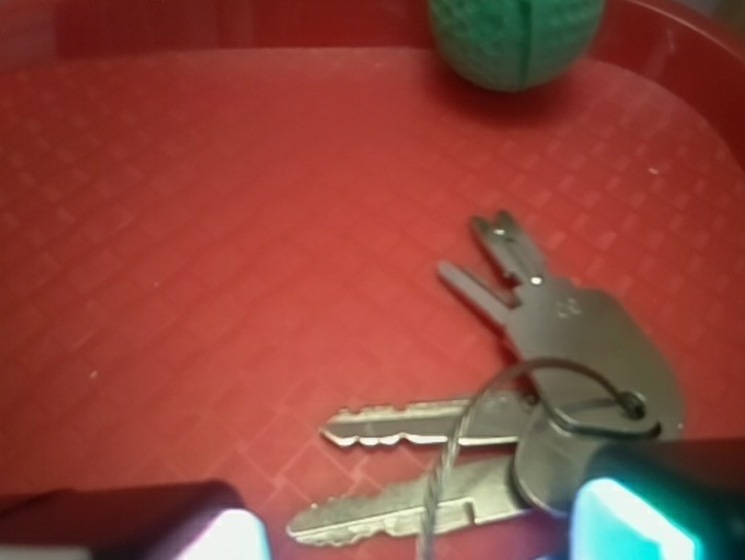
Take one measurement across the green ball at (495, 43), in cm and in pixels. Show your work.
Actual span ~ 3.5 cm
Opposite edges: (437, 43), (588, 43)
Span in pixels = 588 - 437 = 151 px
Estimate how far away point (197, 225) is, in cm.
9.1
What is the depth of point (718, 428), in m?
0.09
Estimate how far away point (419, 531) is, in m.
0.07
